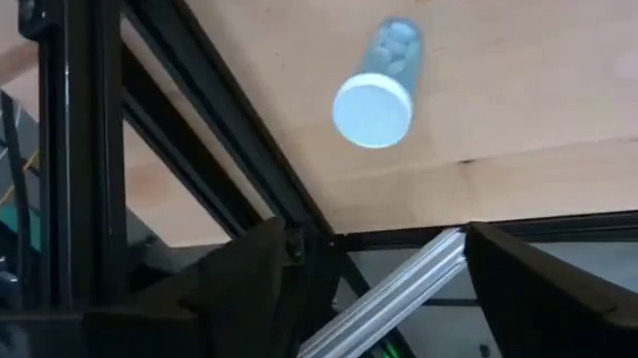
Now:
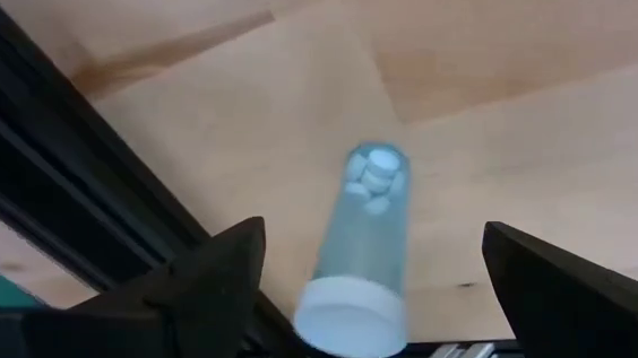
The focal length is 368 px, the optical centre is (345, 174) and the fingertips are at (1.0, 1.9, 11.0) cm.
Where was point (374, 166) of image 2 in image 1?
[395, 33]
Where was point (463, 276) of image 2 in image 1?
[464, 151]
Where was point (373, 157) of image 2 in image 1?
[394, 27]
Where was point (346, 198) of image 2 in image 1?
[373, 57]
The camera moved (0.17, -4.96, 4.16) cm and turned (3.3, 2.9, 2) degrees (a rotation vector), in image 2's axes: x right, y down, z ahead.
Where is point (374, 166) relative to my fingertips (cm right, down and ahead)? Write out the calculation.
Match in image 1: (395, 33)
Lens distortion: small
Without the rotation = (395, 33) rotated by (-3.3, -2.9, -2) degrees = (371, 56)
Shift in y = 56 − 166 = -110 px
Pixels from centre = 56 − 174 = -118 px
Depth = (focal length × move down − pixels from centre × move ahead) / shift = (368 × (-4.96) − (-118) × 4.16) / (-110) = (-1825.28 − (-490.88)) / (-110) = -1334.4 / (-110) = 12.1 cm
Right of the camera = (x − centre x) × depth / focal length = (374 − 345) × 12.1 / 368 = 1.0 cm
Down from the camera = (y − centre y) × depth / focal length = (166 − 174) × 12.1 / 368 = -0.3 cm
Offset = (right, down, depth) − fingertips = (1.0, -0.3, 12.1) − (1.0, 1.9, 11.0) = (0.0, -2.2, 1.1) cm
Would closing now pinch that exact spot? no
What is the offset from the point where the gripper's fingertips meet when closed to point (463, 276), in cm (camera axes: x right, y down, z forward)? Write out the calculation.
Match in image 1: (464, 151)
Lens distortion: small
Without the rotation = (464, 151) rotated by (-3.3, -2.9, -2) degrees = (443, 169)
Shift in y = 169 − 276 = -107 px
Pixels from centre = 169 − 174 = -5 px
Depth = (focal length × move down − pixels from centre × move ahead) / shift = (368 × (-4.96) − (-5) × 4.16) / (-107) = (-1825.28 − (-20.8)) / (-107) = -1804.48 / (-107) = 16.9 cm
Right of the camera = (x − centre x) × depth / focal length = (463 − 345) × 16.9 / 368 = 5.4 cm
Down from the camera = (y − centre y) × depth / focal length = (276 − 174) × 16.9 / 368 = 4.7 cm
Offset = (right, down, depth) − fingertips = (5.4, 4.7, 16.9) − (1.0, 1.9, 11.0) = (4.4, 2.8, 5.9) cm
Would closing now pinch that exact spot? no
